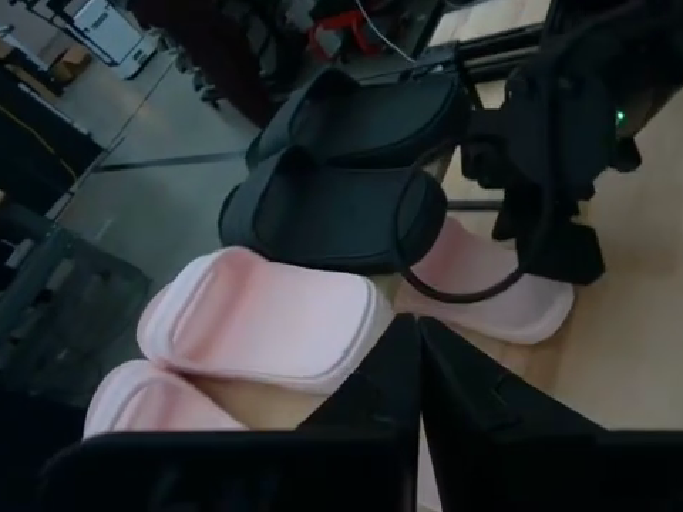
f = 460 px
Q1. What depth would a depth sensor at the camera report for the point at (621,29)? Answer in cm. A rough figure will do. Answer in JSON.
A1. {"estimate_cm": 25}

Q2. Estimate how far from the lens the point at (181,369) is. Answer in cm. A rough figure will do. Answer in JSON.
A2. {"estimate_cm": 32}

Q3. Can you tell how far the point at (494,171) is from the camera? Answer in cm. A rough figure will do. Answer in JSON.
A3. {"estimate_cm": 33}

Q4. does the point at (458,199) sit further than 100 centimeters away from the lens
Answer in JSON.
A4. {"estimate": false}

Q5. What's the depth to the point at (403,214)? Answer in cm. A rough figure will do. Answer in JSON.
A5. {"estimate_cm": 30}

